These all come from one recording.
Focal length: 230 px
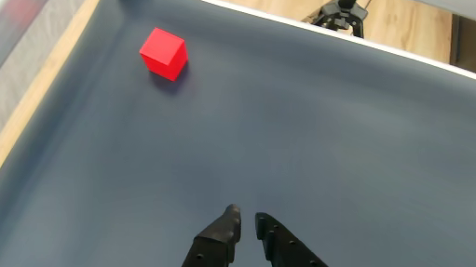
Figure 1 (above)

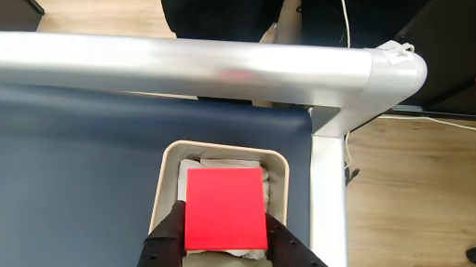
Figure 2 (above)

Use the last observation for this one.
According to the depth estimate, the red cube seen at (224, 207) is 11.2cm from the camera.
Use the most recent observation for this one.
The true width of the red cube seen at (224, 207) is 3.8cm.
